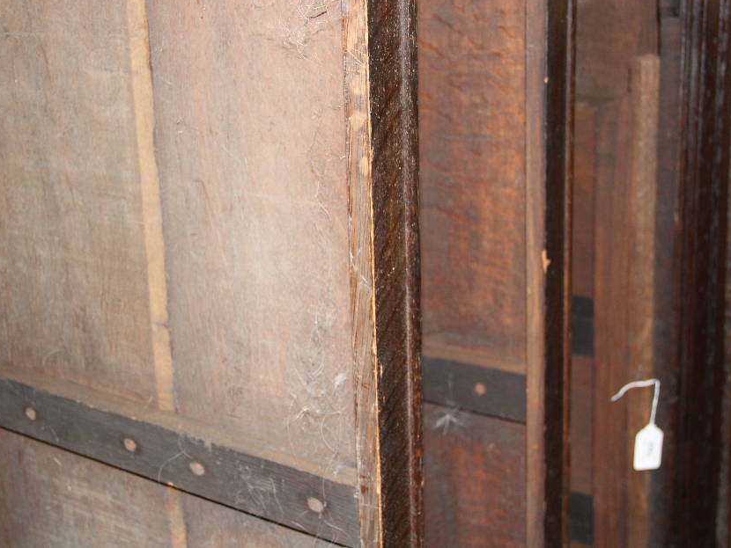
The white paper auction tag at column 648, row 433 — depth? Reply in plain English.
That's 82.9 centimetres.

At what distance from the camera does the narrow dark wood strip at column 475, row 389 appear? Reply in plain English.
Close to 70.5 centimetres.

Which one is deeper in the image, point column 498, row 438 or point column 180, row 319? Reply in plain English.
Farther: point column 498, row 438

